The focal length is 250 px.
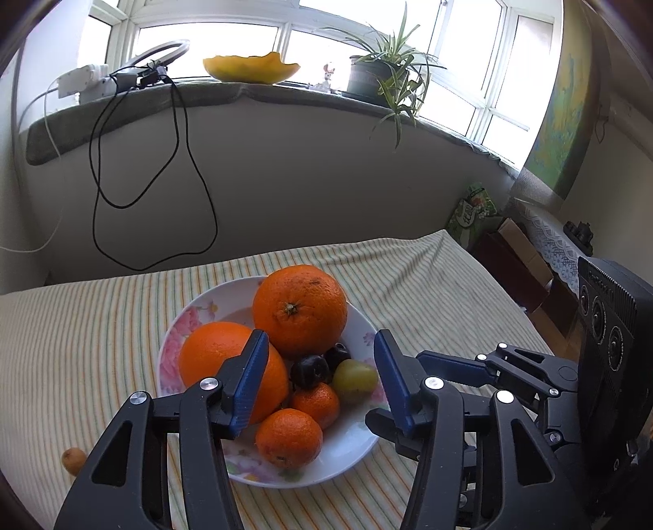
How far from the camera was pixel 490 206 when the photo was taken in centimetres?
66.9

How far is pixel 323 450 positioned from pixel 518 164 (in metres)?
2.160

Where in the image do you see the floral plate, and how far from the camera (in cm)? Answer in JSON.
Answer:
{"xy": [192, 314], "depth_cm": 18.3}

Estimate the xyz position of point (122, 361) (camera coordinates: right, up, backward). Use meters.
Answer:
(-0.172, -0.079, -0.155)

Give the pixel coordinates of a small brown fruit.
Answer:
(73, 460)

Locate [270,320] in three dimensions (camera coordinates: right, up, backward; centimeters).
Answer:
(-3.4, -3.4, -16.7)

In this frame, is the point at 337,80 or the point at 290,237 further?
the point at 337,80

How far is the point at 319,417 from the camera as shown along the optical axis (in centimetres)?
14.1

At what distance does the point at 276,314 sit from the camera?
0.544ft

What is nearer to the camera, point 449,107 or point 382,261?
point 382,261

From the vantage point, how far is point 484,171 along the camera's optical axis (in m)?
0.702

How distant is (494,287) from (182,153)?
0.559 meters

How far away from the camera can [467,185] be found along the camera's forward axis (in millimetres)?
712

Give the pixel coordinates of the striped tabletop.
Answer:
(82, 326)

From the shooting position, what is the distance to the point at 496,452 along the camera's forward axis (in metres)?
0.043

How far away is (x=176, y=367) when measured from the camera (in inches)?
5.92

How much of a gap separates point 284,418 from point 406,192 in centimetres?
63.2

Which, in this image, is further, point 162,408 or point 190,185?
point 190,185

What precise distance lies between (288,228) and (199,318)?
38.3 centimetres

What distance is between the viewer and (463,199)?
73.3cm
